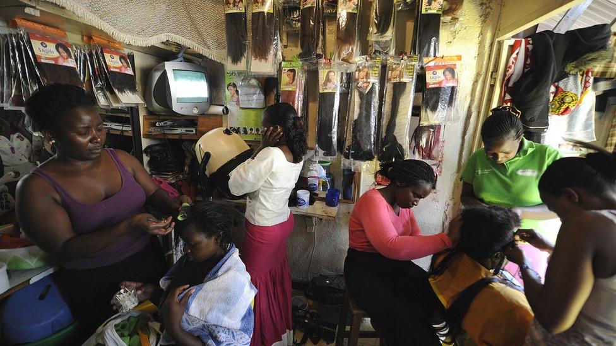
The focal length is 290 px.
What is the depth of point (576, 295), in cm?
75.4
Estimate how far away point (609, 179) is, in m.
0.795
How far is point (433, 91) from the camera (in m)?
1.534
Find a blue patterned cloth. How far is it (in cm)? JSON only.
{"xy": [218, 303], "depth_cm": 97.9}
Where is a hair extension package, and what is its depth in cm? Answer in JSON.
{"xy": [397, 108], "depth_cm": 157.7}
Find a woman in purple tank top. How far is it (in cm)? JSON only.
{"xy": [90, 205], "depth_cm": 104.7}
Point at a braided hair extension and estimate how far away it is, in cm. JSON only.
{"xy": [390, 135], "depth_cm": 161.1}
